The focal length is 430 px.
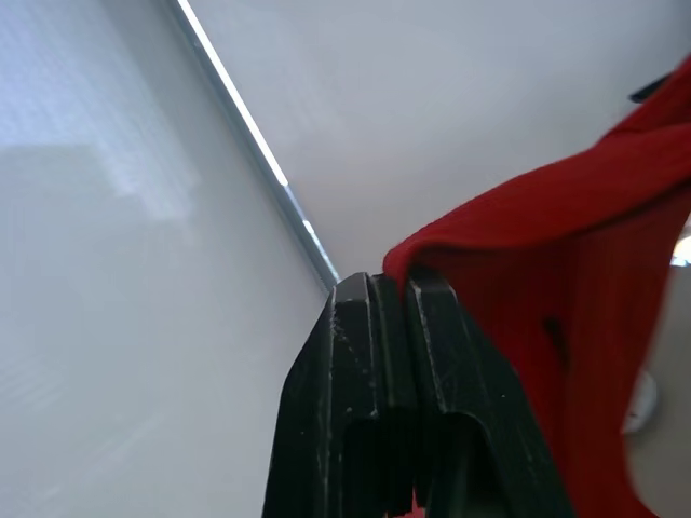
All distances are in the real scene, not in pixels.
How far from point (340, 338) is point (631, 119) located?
20.0 centimetres

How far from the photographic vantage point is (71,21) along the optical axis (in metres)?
0.560

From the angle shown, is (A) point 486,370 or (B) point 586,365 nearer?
(A) point 486,370

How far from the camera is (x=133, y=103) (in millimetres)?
590

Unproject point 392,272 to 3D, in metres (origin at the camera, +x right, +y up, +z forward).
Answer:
(0.009, -0.003, 0.086)

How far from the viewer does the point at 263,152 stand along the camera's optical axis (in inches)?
26.64

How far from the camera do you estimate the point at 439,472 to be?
2.37 inches

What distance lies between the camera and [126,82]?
588 millimetres

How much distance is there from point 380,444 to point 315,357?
0.016m

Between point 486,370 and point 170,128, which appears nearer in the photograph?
point 486,370

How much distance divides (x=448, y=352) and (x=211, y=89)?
2.242 feet

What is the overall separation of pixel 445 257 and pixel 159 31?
687 millimetres

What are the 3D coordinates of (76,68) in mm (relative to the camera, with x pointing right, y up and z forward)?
(-356, 248, 556)

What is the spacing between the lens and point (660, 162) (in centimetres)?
15.0

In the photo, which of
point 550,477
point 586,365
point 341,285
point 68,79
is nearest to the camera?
point 550,477

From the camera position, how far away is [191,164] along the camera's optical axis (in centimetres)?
62.4

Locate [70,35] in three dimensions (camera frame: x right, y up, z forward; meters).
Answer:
(-0.364, 0.292, 0.557)

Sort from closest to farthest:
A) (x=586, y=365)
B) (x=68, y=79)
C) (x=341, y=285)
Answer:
(x=341, y=285)
(x=586, y=365)
(x=68, y=79)

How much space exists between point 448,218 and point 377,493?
5.9cm

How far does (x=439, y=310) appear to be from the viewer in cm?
7.1

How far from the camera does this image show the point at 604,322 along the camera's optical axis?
0.569 ft

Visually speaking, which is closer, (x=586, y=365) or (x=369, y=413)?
(x=369, y=413)
